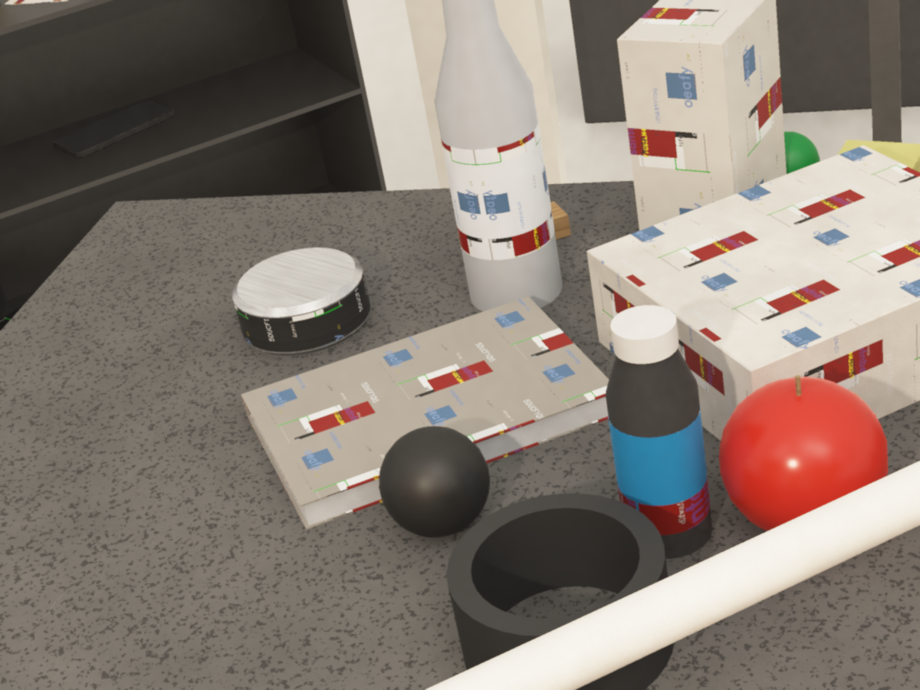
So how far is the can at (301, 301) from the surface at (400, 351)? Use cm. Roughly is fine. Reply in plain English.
The vector from the can at (301, 301) to the surface at (400, 351) has a length of 8 centimetres.

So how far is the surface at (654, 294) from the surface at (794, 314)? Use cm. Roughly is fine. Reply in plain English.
The vector from the surface at (654, 294) to the surface at (794, 314) has a length of 8 centimetres.

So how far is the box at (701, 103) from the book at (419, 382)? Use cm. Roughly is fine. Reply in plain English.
The vector from the box at (701, 103) to the book at (419, 382) has a length of 24 centimetres.

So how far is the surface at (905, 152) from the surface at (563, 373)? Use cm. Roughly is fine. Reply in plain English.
The vector from the surface at (905, 152) to the surface at (563, 373) has a length of 30 centimetres.

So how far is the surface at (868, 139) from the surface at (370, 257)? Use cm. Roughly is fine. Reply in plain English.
The vector from the surface at (868, 139) to the surface at (370, 257) has a length of 168 centimetres.

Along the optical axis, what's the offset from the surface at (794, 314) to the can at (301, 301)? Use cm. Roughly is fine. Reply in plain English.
Depth-wise, the can at (301, 301) exceeds the surface at (794, 314) by 16 centimetres.

